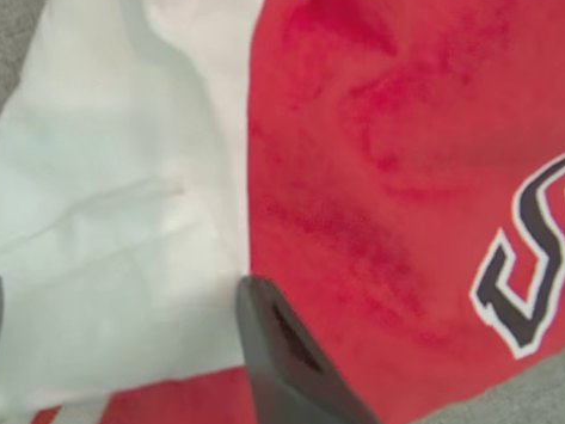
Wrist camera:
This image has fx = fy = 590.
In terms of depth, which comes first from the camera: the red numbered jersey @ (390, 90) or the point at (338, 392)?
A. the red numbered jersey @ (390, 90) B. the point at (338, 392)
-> B. the point at (338, 392)
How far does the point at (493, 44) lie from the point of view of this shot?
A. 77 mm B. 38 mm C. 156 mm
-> C. 156 mm
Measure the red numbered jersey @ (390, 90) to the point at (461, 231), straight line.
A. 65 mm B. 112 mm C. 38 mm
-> C. 38 mm
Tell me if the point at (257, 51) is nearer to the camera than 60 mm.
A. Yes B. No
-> B. No
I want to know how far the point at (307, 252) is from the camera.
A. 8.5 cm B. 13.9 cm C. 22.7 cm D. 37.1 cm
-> B. 13.9 cm
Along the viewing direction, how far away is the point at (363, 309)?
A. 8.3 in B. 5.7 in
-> B. 5.7 in
